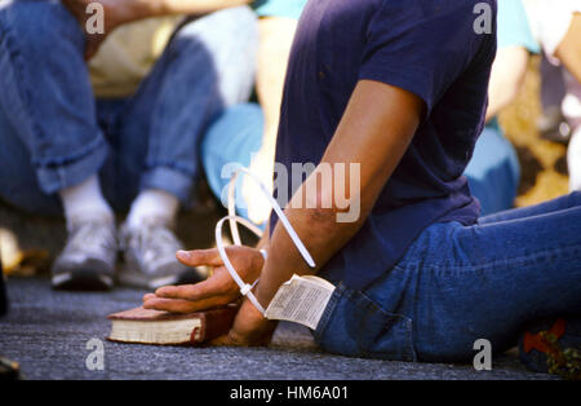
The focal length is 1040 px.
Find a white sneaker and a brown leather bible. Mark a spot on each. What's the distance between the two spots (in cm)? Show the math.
White sneaker: pixel (87, 256), depth ≈ 213.1 cm
Brown leather bible: pixel (171, 326), depth ≈ 141.8 cm
Difference in the image plane ≈ 26.1 cm
Depth difference = 213.1 − 141.8 = 71.3 cm
Total distance = √(difference in the image plane² + depth difference²) = √(26.1² + 71.3²) = 75.9 cm
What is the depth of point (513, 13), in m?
2.133
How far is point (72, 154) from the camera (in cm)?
216.7
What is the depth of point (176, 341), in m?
1.418
